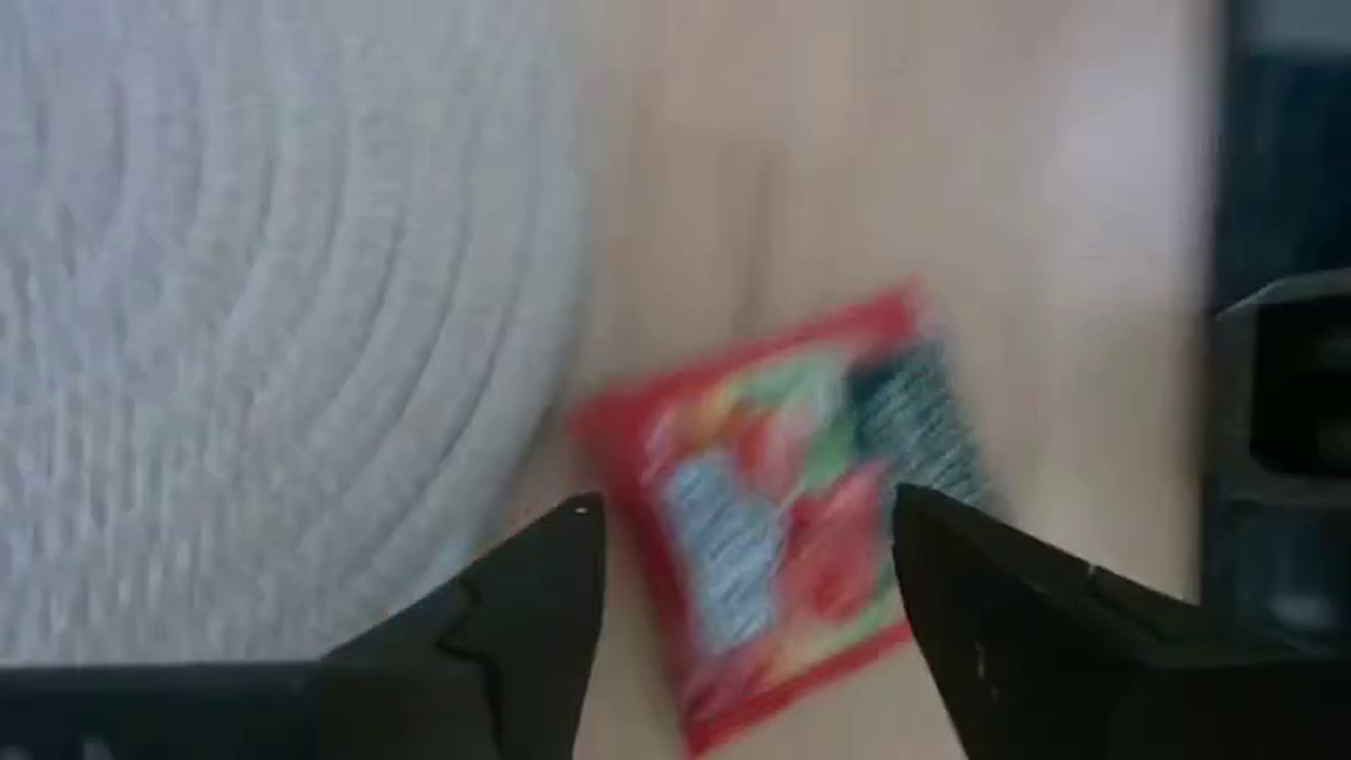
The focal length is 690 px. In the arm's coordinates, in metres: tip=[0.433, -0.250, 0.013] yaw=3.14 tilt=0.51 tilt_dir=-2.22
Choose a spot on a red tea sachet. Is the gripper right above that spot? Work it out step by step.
Red tea sachet: pixel (803, 507)
Going straight down, the gripper lands at: (734, 503)
Error right in the image ≈ 0.013 m
Error up in the image ≈ -0.001 m
Image right, in the arm's axes = (cos(yaw), sin(yaw)) = (cos(3.14), sin(3.14)) = (-1.000, 0.002)
Image up, in the arm's axes = (-sin(yaw), cos(yaw)) = (-0.002, -1.000)
Move = error right * image right + error up * image up = 0.013 * (-1.000, 0.002) + (-0.001) * (-0.002, -1.000) = (-0.013, 0.001) m
Target = tip + move = (0.433, -0.250) + (-0.013, 0.001) = (0.420, -0.249) m
Distance to move = sqrt((-0.013)^2 + 0.001^2) = 0.013 m
Lined up (within 0.02 m)? 0.013 < 0.02, so yes
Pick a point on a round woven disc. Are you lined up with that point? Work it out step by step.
Round woven disc: pixel (254, 317)
Going straight down, the gripper lands at: (734, 503)
Error right in the image ≈ -0.071 m
Error up in the image ≈ 0.029 m
Image right, in the arm's axes = (cos(yaw), sin(yaw)) = (cos(3.14), sin(3.14)) = (-1.000, 0.002)
Image up, in the arm's axes = (-sin(yaw), cos(yaw)) = (-0.002, -1.000)
Move = error right * image right + error up * image up = -0.071 * (-1.000, 0.002) + 0.029 * (-0.002, -1.000) = (0.071, -0.029) m
Target = tip + move = (0.433, -0.250) + (0.071, -0.029) = (0.504, -0.279) m
Distance to move = sqrt(0.071^2 + (-0.029)^2) = 0.077 m
Lined up (within 0.02 m)? 0.077 >= 0.02, so no
